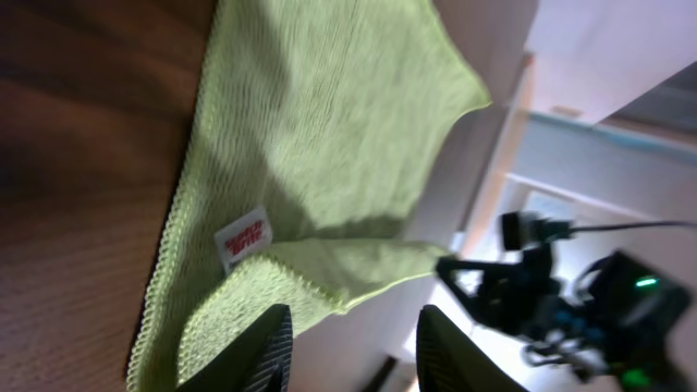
Need the closer of pixel (176, 220) and pixel (313, 17) to the camera.
[a] pixel (176, 220) [b] pixel (313, 17)
Answer: [a]
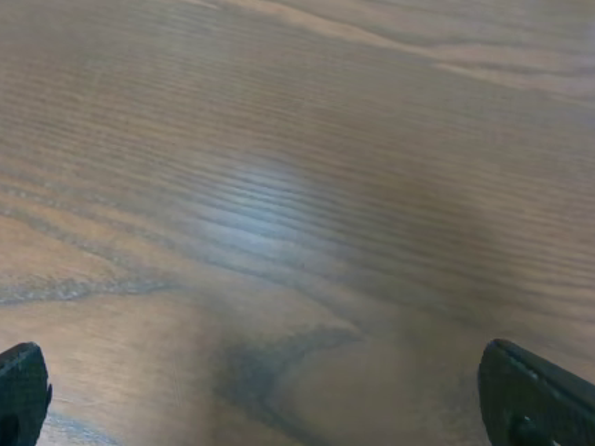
Need the closer of pixel (15, 439) and pixel (401, 208) to the camera.
[a] pixel (15, 439) [b] pixel (401, 208)
Answer: [a]
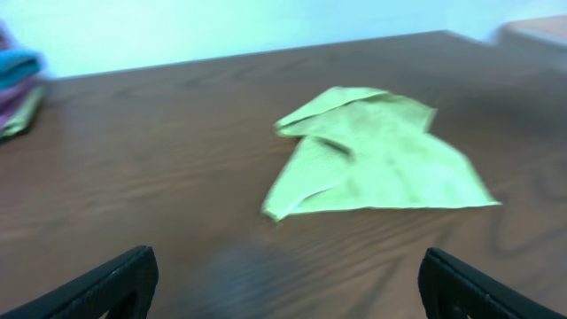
Need the closer of pixel (97, 283) and pixel (438, 129) to the camera.
[a] pixel (438, 129) [b] pixel (97, 283)
Answer: [b]
